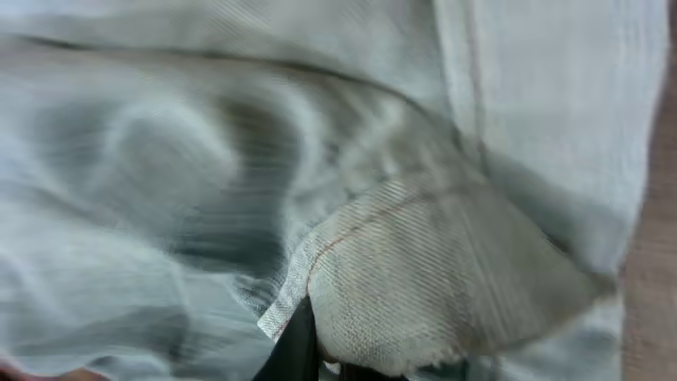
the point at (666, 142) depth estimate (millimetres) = 76
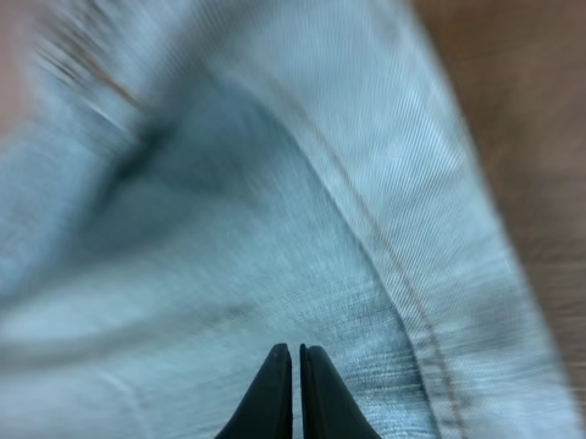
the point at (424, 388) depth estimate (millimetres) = 136
